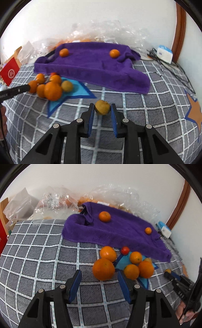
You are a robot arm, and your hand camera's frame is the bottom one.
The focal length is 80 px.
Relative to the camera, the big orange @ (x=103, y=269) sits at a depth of 12.1 cm.
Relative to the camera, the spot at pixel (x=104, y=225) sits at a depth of 23.2 cm.
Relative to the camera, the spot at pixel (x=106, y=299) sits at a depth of 11.1 cm.
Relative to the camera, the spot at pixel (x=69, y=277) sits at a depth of 12.1 cm.
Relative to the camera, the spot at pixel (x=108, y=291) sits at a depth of 12.1 cm.
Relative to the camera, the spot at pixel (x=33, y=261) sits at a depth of 11.4 cm.
